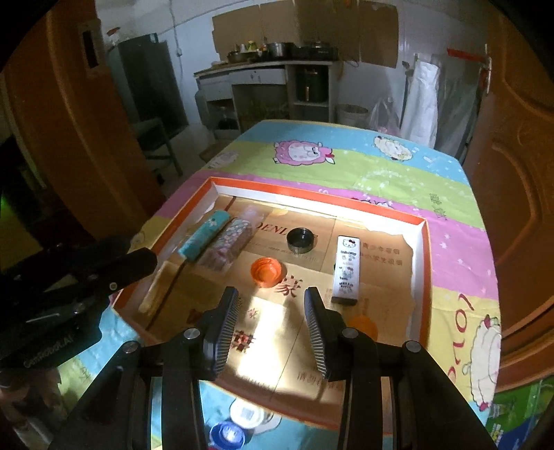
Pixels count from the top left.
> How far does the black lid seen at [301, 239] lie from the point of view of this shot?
233 mm.
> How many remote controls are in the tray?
There is one remote control in the tray.
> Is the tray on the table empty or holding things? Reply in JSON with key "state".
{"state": "holding things"}
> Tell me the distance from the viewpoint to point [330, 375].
64 mm.
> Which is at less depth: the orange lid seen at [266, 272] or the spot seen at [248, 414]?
The spot seen at [248, 414].
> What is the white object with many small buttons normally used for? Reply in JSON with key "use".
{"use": "controlling a device remotely"}
